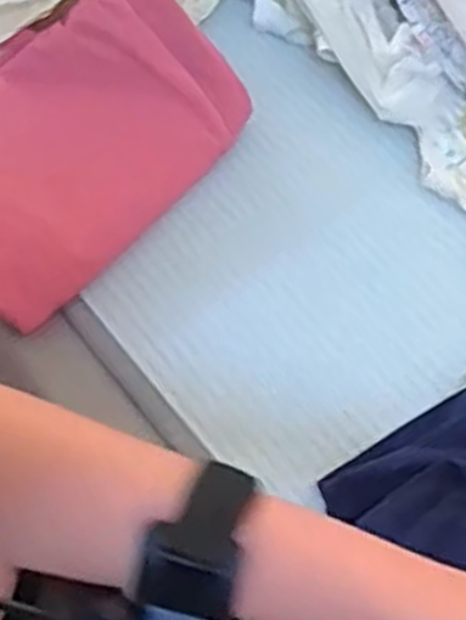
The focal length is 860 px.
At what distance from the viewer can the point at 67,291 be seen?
0.57 m

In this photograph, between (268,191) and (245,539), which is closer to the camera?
(245,539)

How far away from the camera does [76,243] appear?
0.57 m

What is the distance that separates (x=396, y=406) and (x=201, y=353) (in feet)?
0.42

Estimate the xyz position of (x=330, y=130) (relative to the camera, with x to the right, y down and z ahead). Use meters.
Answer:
(0.073, -0.138, 0.664)

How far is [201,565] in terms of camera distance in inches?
11.88

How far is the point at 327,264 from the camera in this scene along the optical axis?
0.62 metres

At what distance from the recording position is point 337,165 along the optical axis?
65.2 centimetres

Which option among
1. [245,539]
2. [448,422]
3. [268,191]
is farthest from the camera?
[268,191]

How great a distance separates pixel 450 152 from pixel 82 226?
0.29 meters

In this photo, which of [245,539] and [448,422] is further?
[448,422]

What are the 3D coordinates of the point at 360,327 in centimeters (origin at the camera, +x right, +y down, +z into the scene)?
(8.4, 1.0, 60.3)

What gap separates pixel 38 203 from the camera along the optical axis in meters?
0.56

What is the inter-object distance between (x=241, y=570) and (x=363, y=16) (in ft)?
1.59

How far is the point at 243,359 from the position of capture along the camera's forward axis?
58.7 centimetres

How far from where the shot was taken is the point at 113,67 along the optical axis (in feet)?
1.97

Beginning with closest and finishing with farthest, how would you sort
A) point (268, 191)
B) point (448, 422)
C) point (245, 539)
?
point (245, 539) < point (448, 422) < point (268, 191)

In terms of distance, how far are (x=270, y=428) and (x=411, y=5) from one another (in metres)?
0.34

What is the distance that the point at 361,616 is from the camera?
0.971ft

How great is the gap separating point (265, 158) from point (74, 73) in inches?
6.22

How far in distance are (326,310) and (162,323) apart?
113 millimetres

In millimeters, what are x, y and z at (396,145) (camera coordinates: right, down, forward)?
(120, -125, 657)
